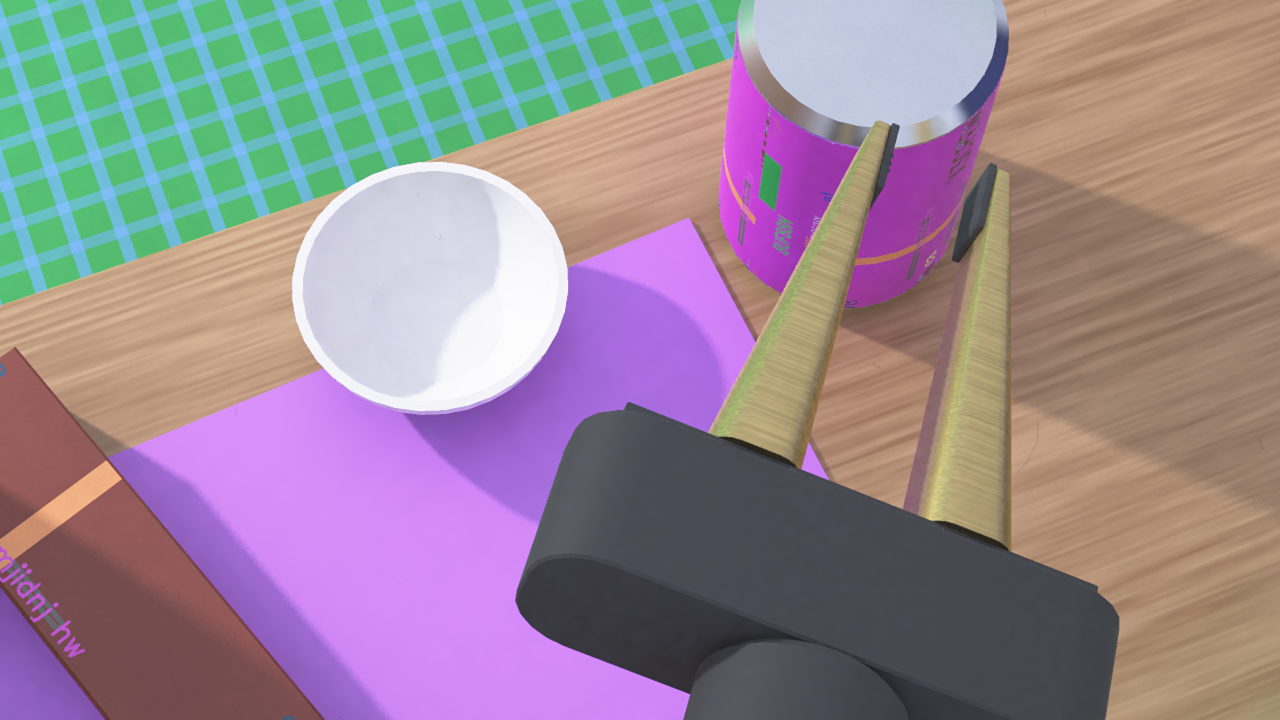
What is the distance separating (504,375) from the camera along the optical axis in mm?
692

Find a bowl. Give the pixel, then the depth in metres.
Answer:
(430, 287), 0.714 metres

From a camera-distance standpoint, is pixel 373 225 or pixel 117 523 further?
pixel 373 225

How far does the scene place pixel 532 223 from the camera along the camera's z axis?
2.292ft

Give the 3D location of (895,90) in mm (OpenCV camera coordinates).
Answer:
(68, -72, 625)

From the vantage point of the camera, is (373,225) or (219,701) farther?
(373,225)

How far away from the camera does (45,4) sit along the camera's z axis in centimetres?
171.1

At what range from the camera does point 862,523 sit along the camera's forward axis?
0.484 metres

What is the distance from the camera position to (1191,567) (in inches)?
27.13

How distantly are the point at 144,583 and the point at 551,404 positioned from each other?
134 mm

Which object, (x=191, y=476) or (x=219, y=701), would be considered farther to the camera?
(x=191, y=476)

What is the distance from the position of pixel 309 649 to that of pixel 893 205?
20.9 cm

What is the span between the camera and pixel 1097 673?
1.586 feet

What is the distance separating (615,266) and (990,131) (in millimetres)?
129

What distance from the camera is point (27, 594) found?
64.1 centimetres

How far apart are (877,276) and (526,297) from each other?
106 mm

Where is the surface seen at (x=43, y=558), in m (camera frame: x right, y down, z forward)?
(-0.164, 0.055, 0.645)

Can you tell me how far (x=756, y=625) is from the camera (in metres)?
0.466
